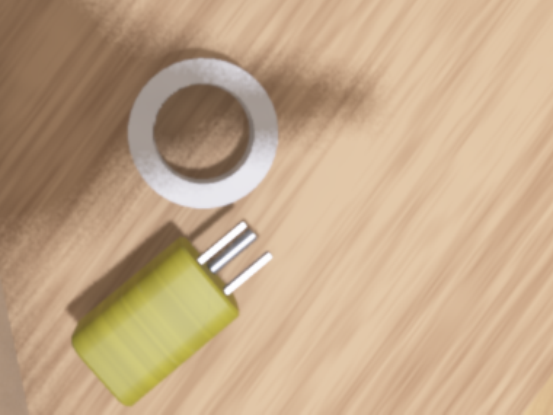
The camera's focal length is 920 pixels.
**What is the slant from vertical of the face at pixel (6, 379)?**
Around 16°.

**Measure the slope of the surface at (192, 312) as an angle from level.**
Around 0°.

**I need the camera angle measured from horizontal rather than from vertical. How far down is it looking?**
Around 81°.

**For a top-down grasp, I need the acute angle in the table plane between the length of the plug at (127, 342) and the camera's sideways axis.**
Around 39°.

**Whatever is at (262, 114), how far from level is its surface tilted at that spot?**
Around 0°.

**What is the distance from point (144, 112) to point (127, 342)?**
Around 70 mm.

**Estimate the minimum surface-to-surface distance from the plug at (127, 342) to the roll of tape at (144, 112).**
Around 6 mm.

